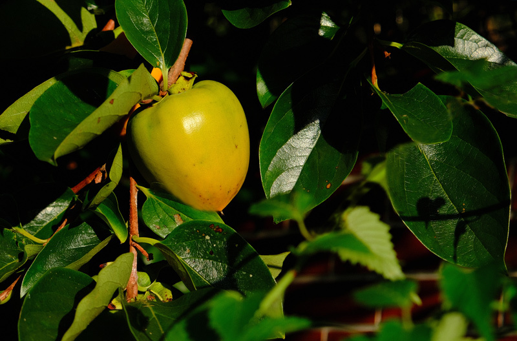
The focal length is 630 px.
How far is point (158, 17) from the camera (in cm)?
37.3
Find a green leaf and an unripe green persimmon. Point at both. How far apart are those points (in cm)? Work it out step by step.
Green leaf: at (455, 190), depth ≈ 35.3 cm
Unripe green persimmon: at (193, 145), depth ≈ 33.6 cm
Difference in the image plane ≈ 14.8 cm
Depth difference = 35.3 − 33.6 = 1.7 cm
Straight-line distance = √(difference in the image plane² + depth difference²) = √(14.8² + 1.7²) = 14.9 cm
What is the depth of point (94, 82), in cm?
34.8
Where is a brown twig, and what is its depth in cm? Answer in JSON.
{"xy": [132, 232], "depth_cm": 36.8}
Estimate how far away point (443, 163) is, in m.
0.362
